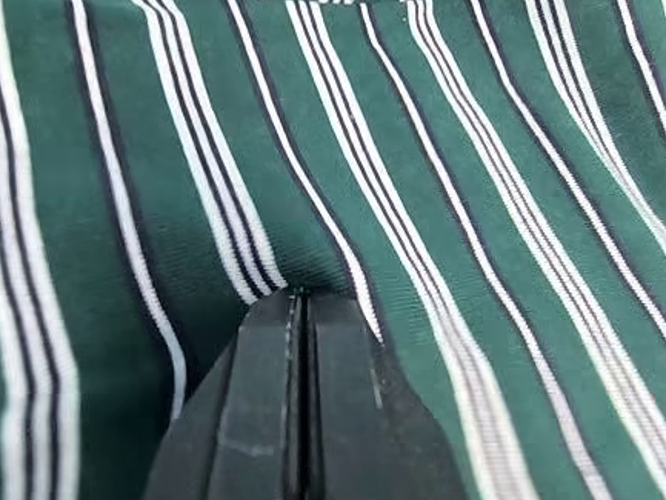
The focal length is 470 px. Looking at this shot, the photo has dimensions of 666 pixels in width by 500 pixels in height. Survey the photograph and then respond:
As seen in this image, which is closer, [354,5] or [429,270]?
[429,270]

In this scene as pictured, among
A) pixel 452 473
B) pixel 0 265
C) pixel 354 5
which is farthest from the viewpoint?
pixel 354 5

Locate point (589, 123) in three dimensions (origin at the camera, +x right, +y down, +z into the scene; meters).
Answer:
(0.079, -0.038, 0.157)

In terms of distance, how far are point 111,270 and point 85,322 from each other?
0.011 metres

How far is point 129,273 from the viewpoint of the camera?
0.089 m

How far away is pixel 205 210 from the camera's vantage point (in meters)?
0.101

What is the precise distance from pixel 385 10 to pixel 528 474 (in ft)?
0.461

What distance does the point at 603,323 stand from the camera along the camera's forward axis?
4.70 inches

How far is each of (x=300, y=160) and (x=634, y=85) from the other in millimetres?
116

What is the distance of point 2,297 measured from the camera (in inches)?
3.11

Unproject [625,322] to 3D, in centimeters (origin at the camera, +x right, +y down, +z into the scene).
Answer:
(7.2, 1.8, 12.2)

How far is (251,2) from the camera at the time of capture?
14.2cm

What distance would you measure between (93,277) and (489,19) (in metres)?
0.151

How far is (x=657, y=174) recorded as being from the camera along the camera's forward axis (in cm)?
15.3

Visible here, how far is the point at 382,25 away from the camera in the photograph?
0.514 ft

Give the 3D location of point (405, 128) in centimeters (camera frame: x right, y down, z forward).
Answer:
(2.0, -3.4, 13.7)

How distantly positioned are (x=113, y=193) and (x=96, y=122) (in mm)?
18

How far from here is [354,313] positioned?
0.079 m

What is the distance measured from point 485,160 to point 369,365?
91 mm

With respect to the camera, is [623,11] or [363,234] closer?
[363,234]

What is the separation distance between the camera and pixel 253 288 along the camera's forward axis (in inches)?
3.74

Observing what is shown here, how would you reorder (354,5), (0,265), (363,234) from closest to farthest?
(0,265)
(363,234)
(354,5)

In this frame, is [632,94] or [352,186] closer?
[352,186]
